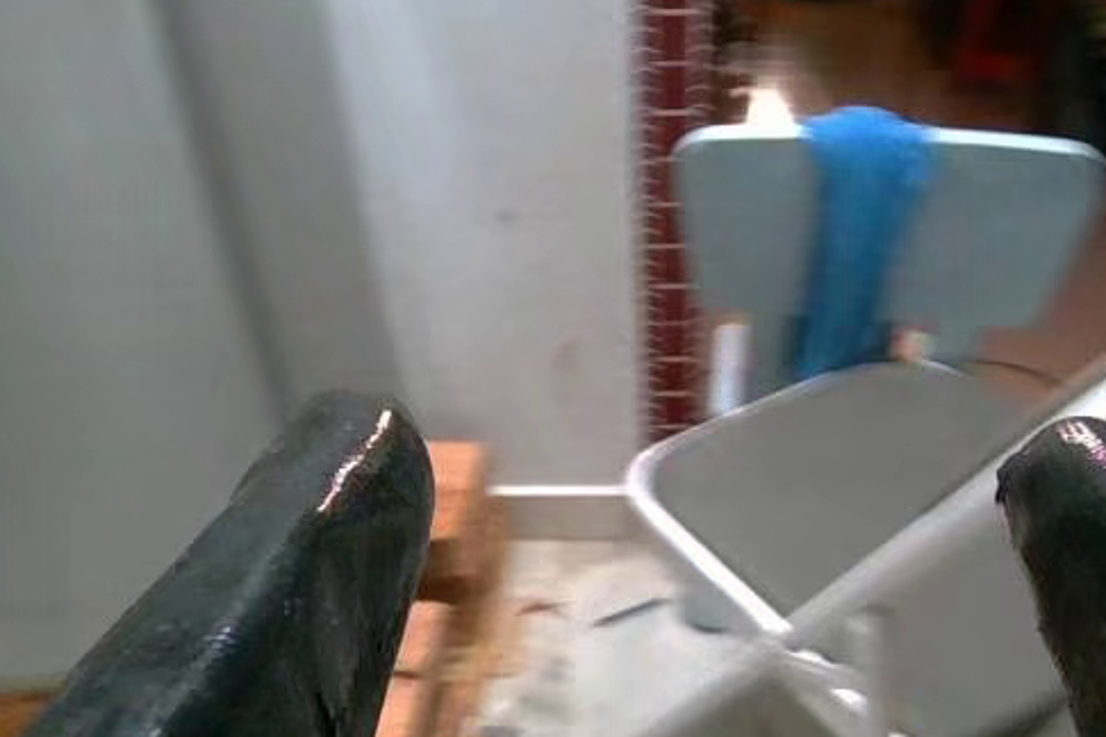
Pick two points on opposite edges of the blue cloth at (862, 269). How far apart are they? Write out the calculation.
True size ≈ 23.7 cm
Edges: (858, 363), (871, 109)
Apparent size = √((871 - 858)² + (363 - 109)²) = 254 px
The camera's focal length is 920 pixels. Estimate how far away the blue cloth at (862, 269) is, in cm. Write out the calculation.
Distance = focal length · true size / apparent size = 920 · 23.7 / 254 = 85.8 cm
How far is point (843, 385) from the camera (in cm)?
89.3
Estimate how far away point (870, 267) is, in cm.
84.7
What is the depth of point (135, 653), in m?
0.060
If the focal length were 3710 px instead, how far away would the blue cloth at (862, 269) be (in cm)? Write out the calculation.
Distance = focal length · true size / apparent size = 3710 · 23.7 / 254 = 346.2 cm
